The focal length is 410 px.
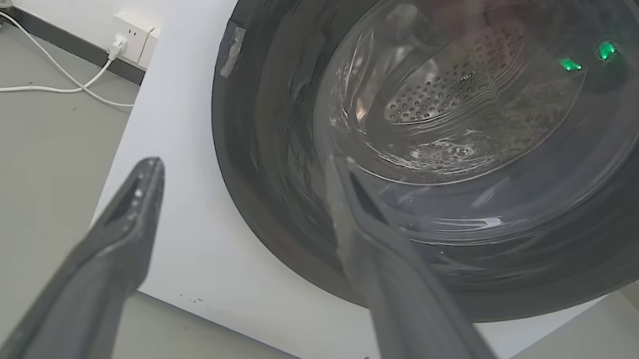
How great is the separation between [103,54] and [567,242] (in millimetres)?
1084

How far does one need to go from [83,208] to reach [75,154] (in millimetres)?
146

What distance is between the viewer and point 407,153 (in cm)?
50.8

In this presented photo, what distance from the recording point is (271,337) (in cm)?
66.8

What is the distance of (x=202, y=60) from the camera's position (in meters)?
0.383

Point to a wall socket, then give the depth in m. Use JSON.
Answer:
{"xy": [133, 35], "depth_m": 0.978}

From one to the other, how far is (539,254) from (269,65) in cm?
36.4

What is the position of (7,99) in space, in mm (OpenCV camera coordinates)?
(-667, -169, 781)

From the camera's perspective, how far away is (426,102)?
1.553 feet

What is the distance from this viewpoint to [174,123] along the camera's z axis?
42.9cm

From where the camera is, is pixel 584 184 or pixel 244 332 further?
pixel 244 332

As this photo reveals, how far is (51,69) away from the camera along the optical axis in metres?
0.928

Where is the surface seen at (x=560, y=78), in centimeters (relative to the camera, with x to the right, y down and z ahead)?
(24.1, -10.3, 44.4)

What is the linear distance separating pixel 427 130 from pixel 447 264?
0.512 ft

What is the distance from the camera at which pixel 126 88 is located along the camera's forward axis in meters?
1.027

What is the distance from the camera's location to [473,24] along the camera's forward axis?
41.2 centimetres

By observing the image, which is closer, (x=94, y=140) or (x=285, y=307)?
(x=285, y=307)
